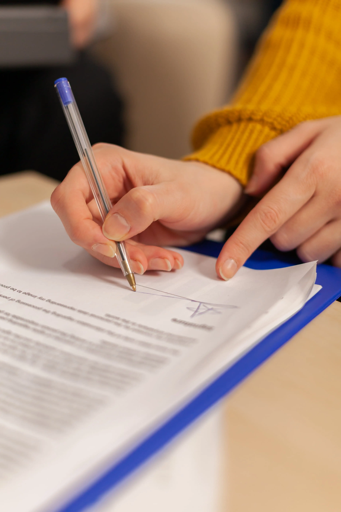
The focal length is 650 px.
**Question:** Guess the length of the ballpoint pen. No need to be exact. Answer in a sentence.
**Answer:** It comes to about 13 cm.

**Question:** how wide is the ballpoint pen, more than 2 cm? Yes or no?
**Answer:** No.

